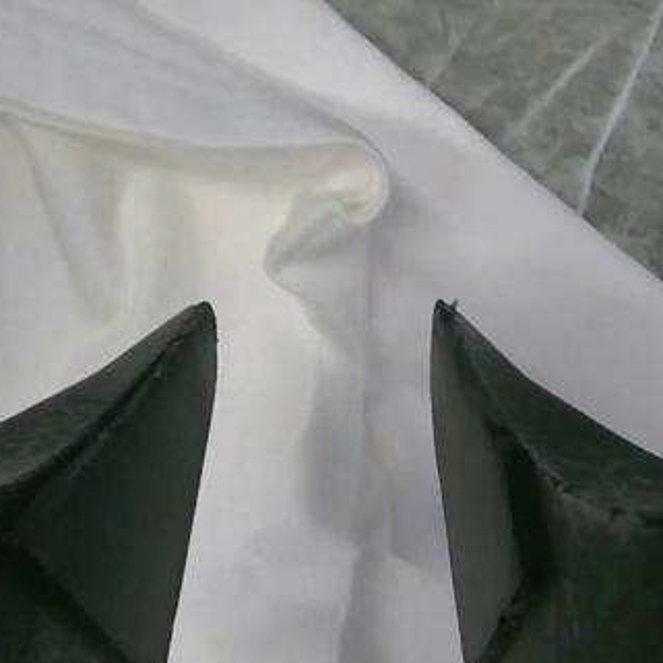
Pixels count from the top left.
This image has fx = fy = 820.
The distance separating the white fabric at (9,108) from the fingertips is 11 centimeters.
